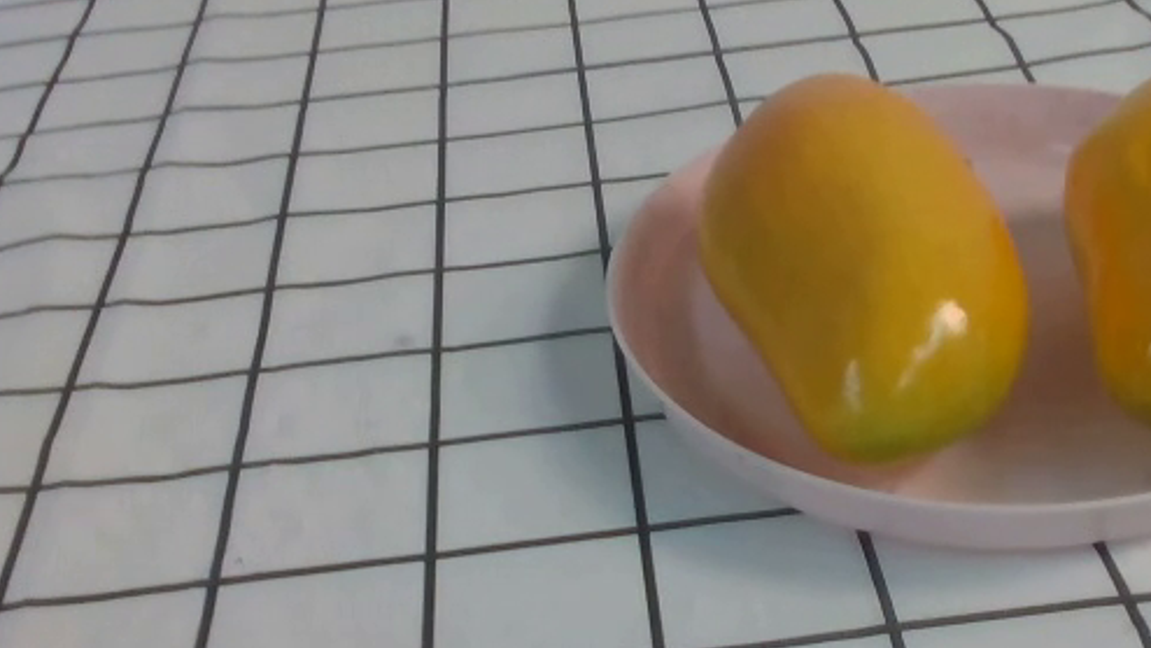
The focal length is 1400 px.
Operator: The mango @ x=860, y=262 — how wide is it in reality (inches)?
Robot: 2.4 inches
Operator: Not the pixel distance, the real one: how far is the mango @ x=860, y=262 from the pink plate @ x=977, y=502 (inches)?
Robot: 2.3 inches
